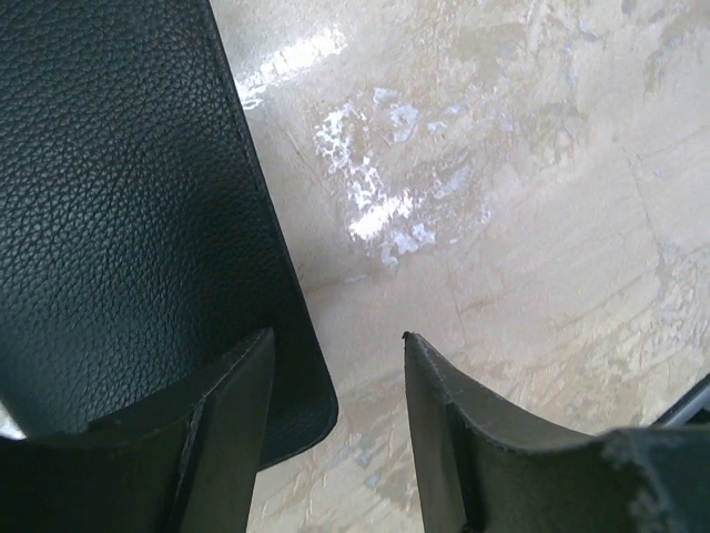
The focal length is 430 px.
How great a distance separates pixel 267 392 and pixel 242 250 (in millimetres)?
52

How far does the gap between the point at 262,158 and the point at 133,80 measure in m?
0.051

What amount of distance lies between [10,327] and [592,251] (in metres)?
0.270

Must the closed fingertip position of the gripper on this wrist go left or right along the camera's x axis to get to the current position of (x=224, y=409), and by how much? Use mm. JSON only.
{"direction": "left", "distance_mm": 21}

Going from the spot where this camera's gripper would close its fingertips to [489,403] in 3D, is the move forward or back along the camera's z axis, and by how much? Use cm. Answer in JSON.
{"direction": "back", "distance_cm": 6.1}

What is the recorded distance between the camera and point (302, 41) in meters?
0.165

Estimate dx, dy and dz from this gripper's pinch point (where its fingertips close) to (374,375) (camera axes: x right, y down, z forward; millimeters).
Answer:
(14, 27, 64)

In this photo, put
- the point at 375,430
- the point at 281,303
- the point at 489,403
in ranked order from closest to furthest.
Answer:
the point at 489,403
the point at 281,303
the point at 375,430

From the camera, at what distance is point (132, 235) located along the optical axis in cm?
14.1

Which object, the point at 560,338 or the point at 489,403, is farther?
the point at 560,338

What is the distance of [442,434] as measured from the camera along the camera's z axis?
85 millimetres

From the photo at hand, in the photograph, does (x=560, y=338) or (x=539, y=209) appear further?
(x=560, y=338)

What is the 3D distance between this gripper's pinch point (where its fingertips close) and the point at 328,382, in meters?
0.043

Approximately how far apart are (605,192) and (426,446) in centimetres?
20.3

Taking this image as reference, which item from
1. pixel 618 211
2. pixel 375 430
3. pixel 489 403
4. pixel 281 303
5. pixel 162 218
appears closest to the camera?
pixel 489 403

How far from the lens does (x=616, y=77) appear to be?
0.737ft

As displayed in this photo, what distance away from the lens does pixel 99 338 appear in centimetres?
14.3

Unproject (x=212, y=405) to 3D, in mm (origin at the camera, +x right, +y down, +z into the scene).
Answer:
(-30, 27, 85)

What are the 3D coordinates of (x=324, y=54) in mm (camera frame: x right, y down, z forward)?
(-15, -85, 169)

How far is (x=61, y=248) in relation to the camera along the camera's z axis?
0.135m

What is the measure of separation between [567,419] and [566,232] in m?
0.123

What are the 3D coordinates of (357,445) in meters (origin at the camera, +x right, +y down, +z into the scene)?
(-0.002, 0.089, 0.218)

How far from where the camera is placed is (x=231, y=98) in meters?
0.145

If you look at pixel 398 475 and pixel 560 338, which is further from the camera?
pixel 560 338

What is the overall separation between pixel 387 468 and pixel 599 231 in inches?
6.99

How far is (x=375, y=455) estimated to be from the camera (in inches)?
8.83

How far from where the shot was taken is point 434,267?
211 millimetres
